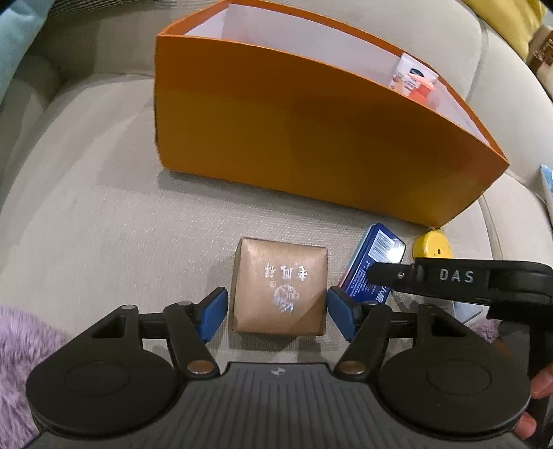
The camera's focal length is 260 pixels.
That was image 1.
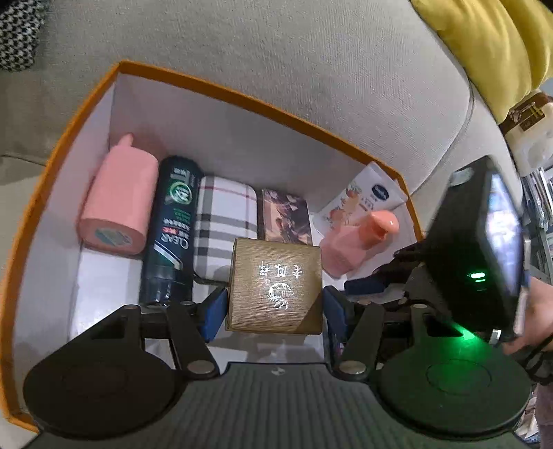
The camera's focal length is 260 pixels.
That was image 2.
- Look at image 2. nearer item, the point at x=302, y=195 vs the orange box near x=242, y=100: orange box near x=242, y=100
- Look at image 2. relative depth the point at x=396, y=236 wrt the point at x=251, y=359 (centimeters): 4.7
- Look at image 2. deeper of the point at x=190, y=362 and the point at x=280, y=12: point at x=280, y=12
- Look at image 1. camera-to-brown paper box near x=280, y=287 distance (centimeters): 14.0
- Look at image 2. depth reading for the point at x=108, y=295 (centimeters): 16.2
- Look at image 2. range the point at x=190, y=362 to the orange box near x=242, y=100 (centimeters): 16.9
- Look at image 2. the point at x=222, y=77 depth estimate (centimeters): 18.2
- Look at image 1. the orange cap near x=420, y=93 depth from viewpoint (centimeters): 24.1
